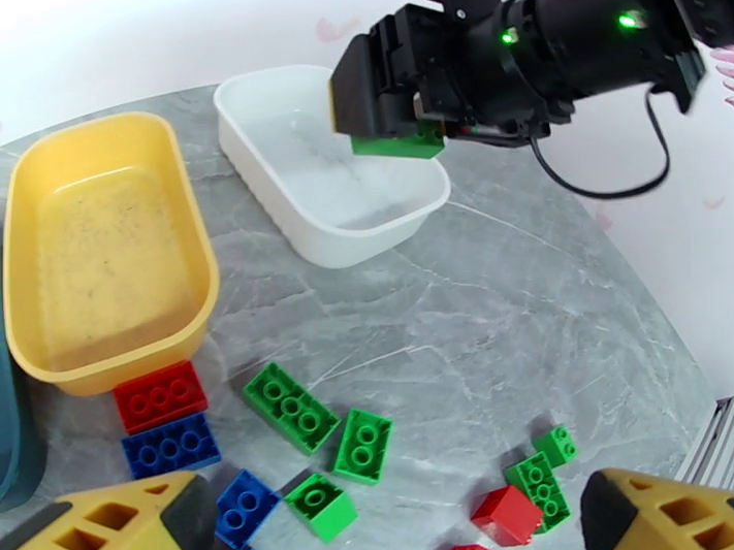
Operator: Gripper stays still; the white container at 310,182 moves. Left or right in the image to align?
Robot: Right
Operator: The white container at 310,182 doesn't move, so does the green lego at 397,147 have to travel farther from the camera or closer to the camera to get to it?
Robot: Farther
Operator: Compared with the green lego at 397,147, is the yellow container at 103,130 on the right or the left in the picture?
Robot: Left
